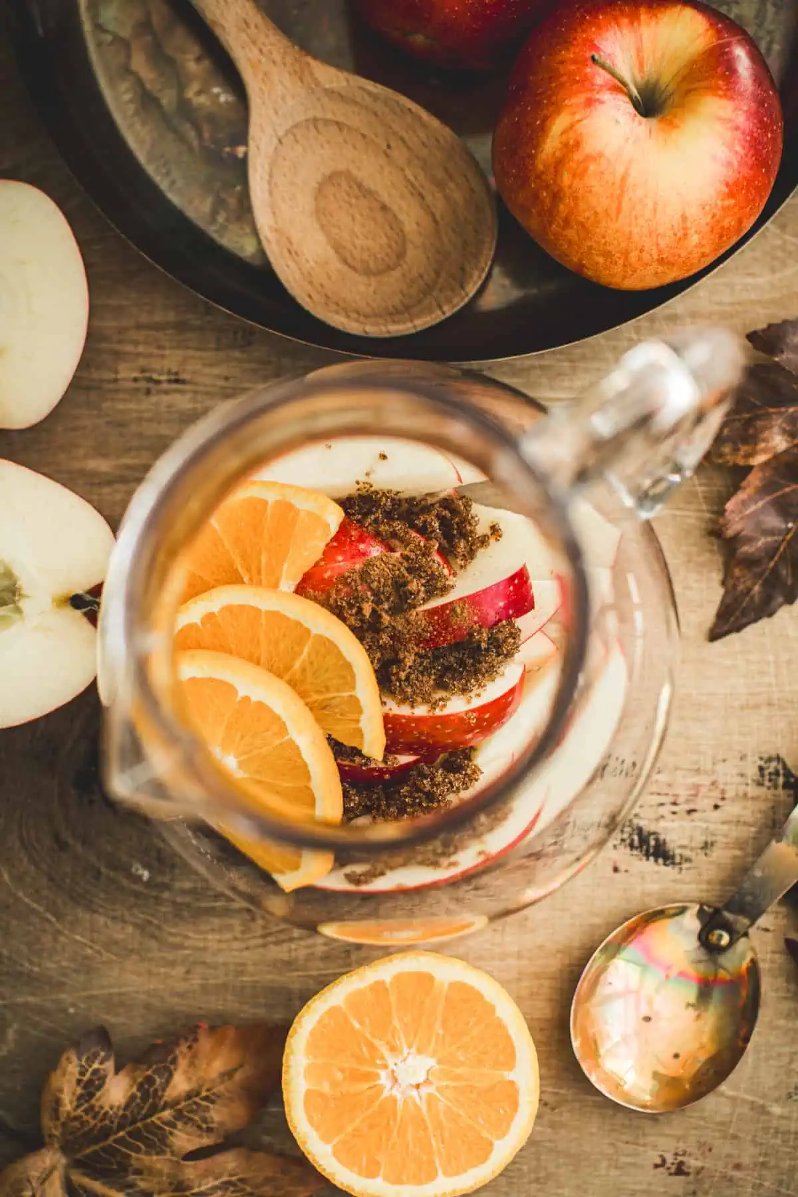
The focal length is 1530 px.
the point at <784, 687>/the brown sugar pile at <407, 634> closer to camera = The brown sugar pile at <407, 634>.
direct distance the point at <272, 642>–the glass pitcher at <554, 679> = 0.07 meters.
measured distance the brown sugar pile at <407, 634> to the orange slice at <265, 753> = 0.05 meters.
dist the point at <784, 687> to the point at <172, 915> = 0.21 meters.
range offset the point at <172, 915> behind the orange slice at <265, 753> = 0.11 meters.
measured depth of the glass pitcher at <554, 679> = 0.40 meters.
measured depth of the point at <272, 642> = 0.39 meters.
